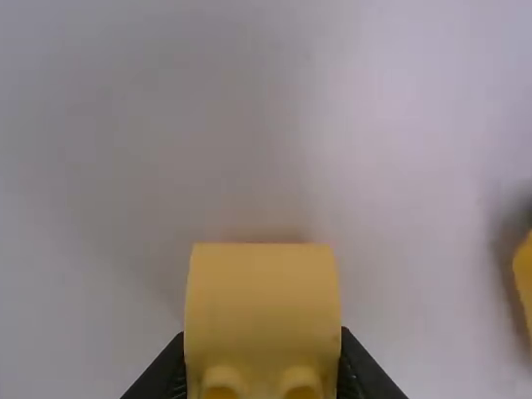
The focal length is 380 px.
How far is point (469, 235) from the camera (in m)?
0.101
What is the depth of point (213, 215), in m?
0.099
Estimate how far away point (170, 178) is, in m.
0.096
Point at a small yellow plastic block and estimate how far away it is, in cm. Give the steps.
Pixel: (264, 306)
Endpoints: (185, 343), (339, 343)
Span in the image = 339 − 185 = 154 px
Physical span ≈ 3.2 cm
Depth = focal length × physical span / span in the image = 380 × 3.2 / 154 = 7.9 cm
